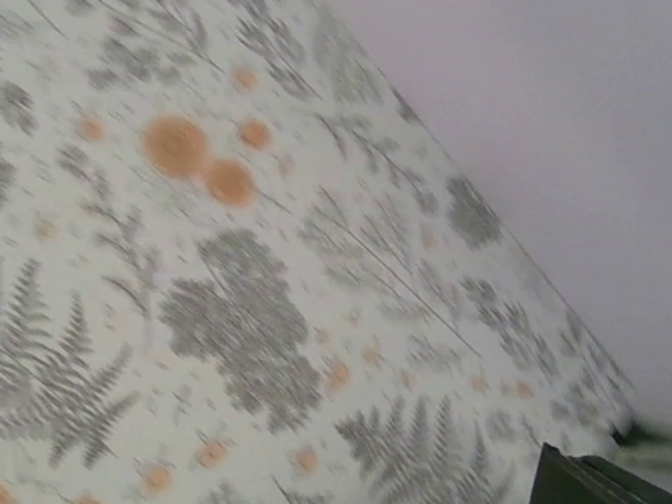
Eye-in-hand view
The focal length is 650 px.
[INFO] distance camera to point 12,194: 34 centimeters
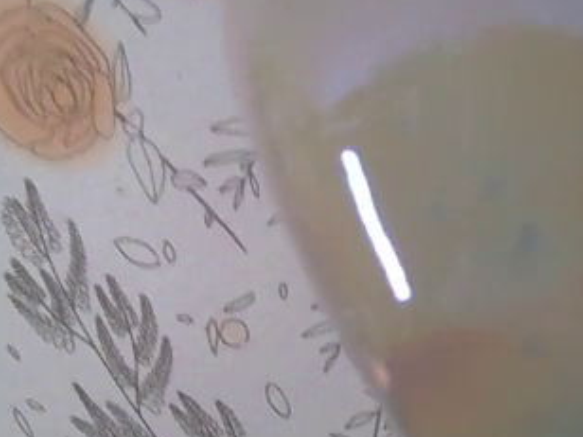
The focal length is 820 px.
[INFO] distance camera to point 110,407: 17 centimeters
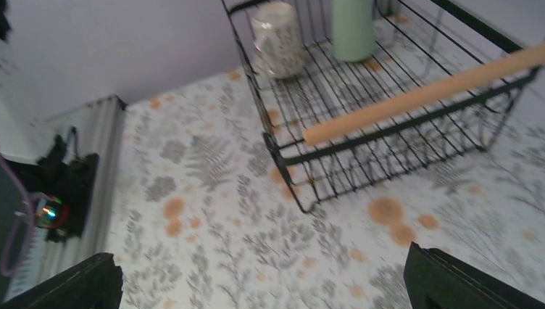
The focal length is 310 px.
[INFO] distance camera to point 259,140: 58 centimeters
